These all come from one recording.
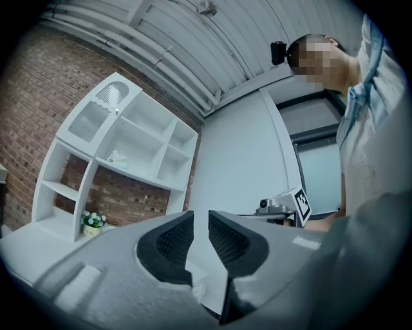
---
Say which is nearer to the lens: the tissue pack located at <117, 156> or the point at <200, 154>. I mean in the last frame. The tissue pack located at <117, 156> is nearer.
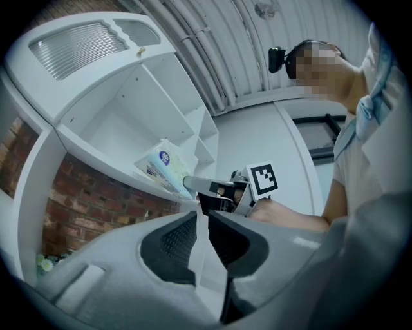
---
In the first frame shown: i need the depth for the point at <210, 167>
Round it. Depth: 1.2 meters.
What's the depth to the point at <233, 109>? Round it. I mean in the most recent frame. 1.5 meters, roughly.
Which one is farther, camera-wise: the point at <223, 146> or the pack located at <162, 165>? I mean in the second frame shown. The point at <223, 146>, by depth.
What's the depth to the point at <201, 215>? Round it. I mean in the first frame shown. Somewhere near 1.0 meters.
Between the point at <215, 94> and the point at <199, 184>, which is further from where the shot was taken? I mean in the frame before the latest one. The more distant is the point at <215, 94>.
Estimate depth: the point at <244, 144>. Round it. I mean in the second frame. Roughly 1.1 meters from the viewpoint.
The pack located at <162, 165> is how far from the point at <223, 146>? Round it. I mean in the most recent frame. It's about 1.1 meters.
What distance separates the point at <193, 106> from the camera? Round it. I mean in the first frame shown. Looks like 1.5 meters.
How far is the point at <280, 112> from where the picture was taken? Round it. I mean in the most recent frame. Depth: 1.0 meters.
